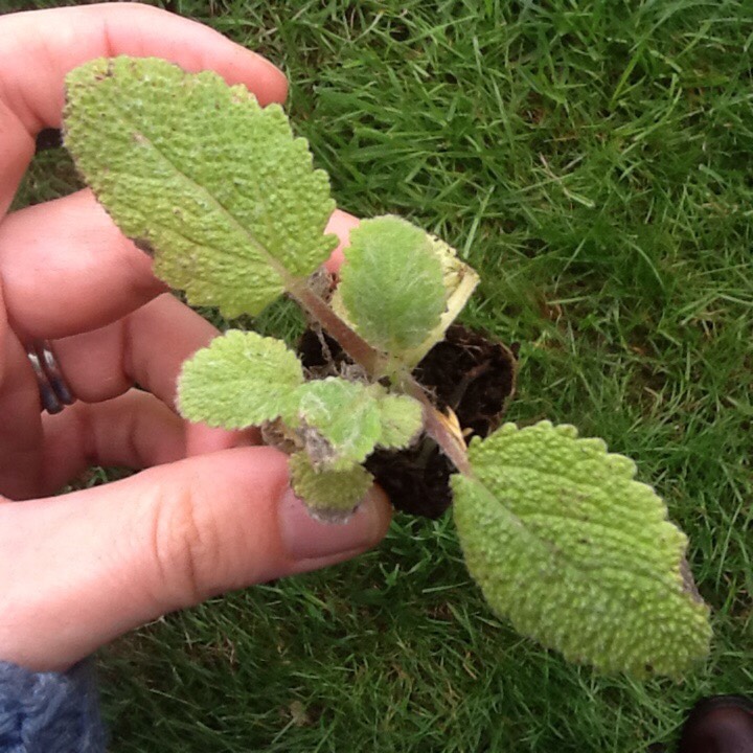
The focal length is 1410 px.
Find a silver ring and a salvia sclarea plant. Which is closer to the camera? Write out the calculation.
Silver ring: at (49, 377), depth ≈ 31.4 cm
Salvia sclarea plant: at (383, 318), depth ≈ 22.4 cm
Depths: 22.4 < 31.4
Answer: salvia sclarea plant
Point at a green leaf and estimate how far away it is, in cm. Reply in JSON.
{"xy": [200, 179], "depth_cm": 21.9}
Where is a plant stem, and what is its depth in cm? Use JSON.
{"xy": [380, 369], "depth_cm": 23.7}
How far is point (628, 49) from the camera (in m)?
0.364
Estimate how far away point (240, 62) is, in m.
0.262
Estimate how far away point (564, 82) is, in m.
0.366
